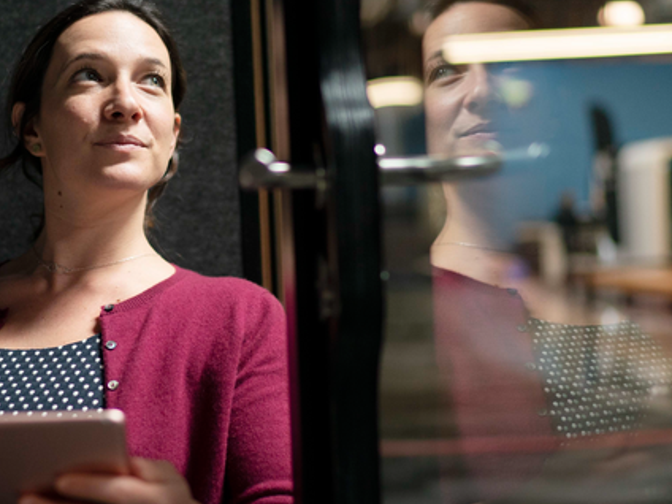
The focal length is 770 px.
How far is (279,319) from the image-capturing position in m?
0.94

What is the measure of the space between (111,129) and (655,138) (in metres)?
6.11

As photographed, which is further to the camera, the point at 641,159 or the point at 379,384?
the point at 641,159

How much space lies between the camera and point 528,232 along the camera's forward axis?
117cm

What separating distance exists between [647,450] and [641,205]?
4.19 m

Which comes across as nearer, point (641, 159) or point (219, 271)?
point (219, 271)

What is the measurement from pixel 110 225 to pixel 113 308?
0.44 ft

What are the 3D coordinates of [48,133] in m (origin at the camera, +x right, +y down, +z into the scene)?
(-0.37, -0.16, 0.97)

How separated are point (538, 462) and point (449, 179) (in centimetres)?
49

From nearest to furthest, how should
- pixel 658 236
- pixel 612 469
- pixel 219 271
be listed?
pixel 612 469
pixel 219 271
pixel 658 236

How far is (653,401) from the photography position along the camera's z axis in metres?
1.23

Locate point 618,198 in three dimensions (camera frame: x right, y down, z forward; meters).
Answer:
(1.65, -0.31, 4.94)

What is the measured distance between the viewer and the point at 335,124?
1.51ft

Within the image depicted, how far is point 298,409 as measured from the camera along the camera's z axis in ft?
1.66

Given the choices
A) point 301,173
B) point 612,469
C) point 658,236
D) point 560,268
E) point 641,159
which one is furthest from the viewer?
point 658,236

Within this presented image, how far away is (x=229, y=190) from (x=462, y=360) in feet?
2.04

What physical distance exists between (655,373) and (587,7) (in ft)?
29.0

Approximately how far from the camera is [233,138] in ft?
4.32

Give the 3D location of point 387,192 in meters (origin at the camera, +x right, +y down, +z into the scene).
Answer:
(0.03, -0.04, 0.55)

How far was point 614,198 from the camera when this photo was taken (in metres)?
4.15

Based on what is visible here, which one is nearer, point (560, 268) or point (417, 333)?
point (417, 333)

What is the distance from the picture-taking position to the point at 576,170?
1241 mm

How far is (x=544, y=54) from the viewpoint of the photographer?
3.99ft
